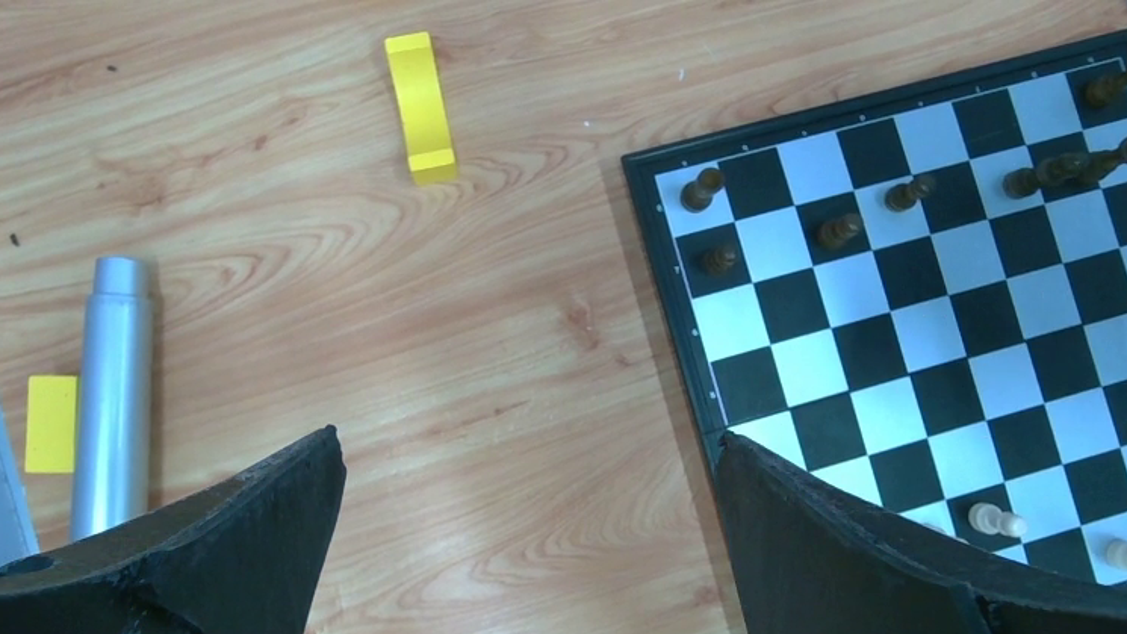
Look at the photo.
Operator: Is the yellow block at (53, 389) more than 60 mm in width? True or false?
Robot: false
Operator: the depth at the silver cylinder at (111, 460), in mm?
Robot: 327 mm
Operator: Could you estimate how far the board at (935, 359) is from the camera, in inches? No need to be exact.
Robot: 14 in
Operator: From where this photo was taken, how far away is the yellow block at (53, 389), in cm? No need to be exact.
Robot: 33 cm
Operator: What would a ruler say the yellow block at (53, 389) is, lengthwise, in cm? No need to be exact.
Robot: 5 cm
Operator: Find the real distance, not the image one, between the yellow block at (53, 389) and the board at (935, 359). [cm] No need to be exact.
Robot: 47 cm
